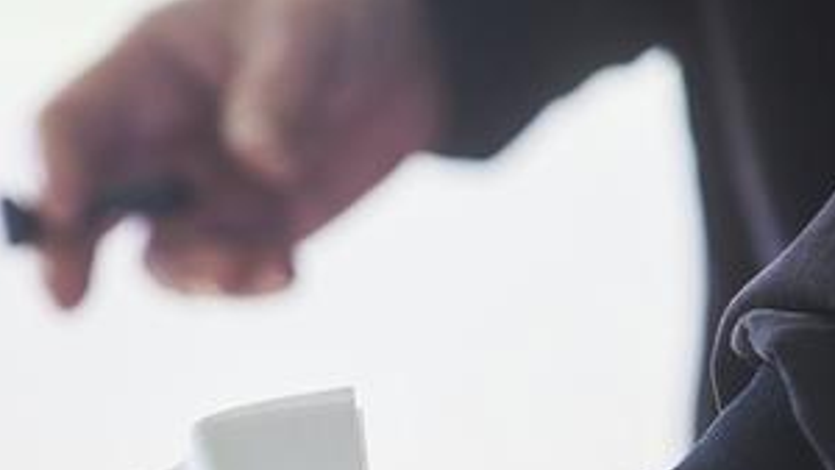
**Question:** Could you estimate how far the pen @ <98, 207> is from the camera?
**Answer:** 139.3 cm.

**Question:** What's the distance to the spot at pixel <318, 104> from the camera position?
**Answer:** 145.4 cm.

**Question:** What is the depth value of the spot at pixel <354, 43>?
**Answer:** 146.4 cm.

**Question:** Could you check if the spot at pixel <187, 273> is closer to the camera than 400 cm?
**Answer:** Yes.

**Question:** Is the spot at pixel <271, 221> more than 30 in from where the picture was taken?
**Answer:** Yes.

